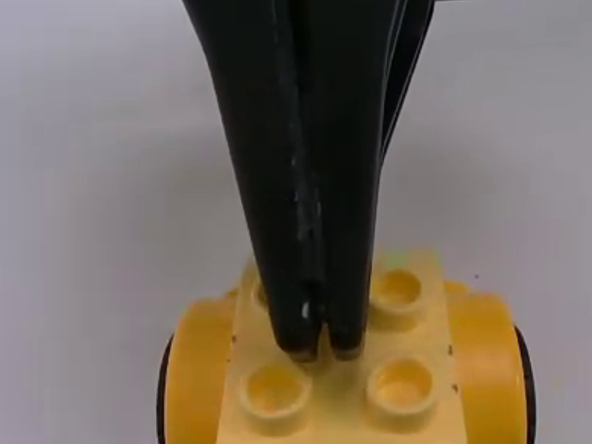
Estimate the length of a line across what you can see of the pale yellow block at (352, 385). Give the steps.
Real size ≈ 2.9 cm
Edge pixels: (225, 392), (455, 381)
Size in the image = √((455 - 225)² + (392 - 381)²) = 230 px
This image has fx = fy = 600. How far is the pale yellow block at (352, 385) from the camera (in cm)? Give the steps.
Distance from the camera = focal length · real size / size in the image = 600 · 2.9 / 230 = 7.6 cm
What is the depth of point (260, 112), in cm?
6.2
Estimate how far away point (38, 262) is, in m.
0.151
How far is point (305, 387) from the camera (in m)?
0.072
